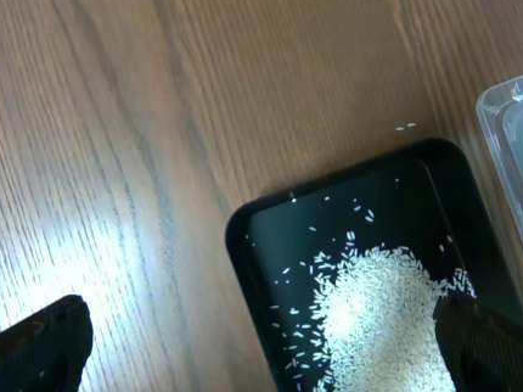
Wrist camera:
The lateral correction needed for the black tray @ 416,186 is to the right.
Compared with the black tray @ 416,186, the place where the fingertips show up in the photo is lower.
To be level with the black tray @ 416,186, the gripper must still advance 22 cm.
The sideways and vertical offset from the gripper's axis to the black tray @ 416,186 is 13 cm to the right and 8 cm down.
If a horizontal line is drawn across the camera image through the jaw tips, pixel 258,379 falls below it.
